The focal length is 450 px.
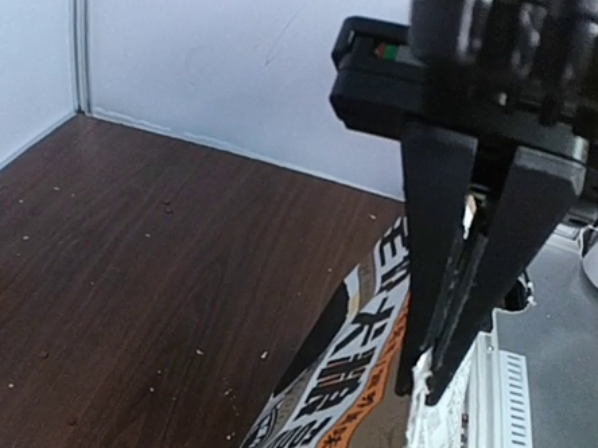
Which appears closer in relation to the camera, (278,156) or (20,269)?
(20,269)

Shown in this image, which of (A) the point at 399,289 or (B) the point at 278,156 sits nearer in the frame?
(A) the point at 399,289

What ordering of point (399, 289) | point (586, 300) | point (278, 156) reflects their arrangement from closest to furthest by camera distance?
1. point (399, 289)
2. point (586, 300)
3. point (278, 156)

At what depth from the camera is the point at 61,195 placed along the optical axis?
2.017 feet

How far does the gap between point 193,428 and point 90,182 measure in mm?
426

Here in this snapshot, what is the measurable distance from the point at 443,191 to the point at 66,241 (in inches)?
21.87

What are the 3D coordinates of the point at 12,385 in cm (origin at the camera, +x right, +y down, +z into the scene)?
(-29.3, 15.9, 37.9)

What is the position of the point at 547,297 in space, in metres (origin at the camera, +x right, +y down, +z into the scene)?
(0.371, 0.109, 0.602)

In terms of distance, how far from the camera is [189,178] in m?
0.695

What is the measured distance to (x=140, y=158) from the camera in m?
0.718

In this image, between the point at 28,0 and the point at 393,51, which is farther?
the point at 28,0

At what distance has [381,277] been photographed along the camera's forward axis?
0.267m

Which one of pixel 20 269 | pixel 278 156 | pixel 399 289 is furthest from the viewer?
pixel 278 156

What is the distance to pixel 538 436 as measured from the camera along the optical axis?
41.7 centimetres

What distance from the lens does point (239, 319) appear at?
499mm

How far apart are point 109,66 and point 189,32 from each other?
195mm

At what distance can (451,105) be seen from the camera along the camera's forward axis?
10.9 centimetres

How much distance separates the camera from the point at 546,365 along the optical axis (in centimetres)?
50.1

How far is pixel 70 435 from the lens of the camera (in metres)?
0.356

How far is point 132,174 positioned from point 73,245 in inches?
6.92

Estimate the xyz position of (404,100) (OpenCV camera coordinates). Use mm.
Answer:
(27, -32, 113)

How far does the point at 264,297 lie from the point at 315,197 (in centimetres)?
23.0

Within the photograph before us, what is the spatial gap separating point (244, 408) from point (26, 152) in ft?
1.915
